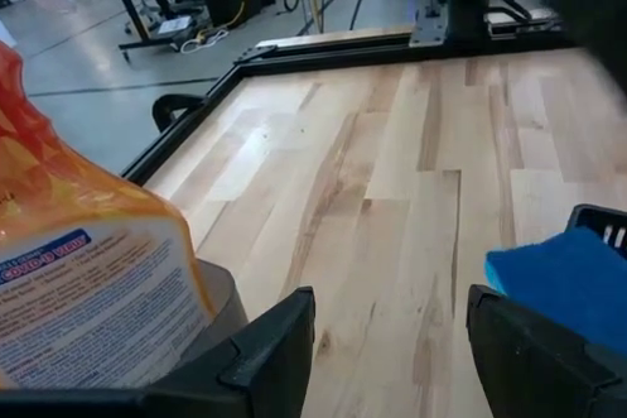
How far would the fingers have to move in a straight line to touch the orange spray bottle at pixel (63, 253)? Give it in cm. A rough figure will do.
About 13 cm.

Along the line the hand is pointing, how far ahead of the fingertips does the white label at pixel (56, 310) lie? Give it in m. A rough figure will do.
Close to 0.04 m.

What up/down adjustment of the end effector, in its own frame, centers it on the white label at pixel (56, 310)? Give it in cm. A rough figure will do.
Go 3 cm down.

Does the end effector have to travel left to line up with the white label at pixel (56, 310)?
Yes

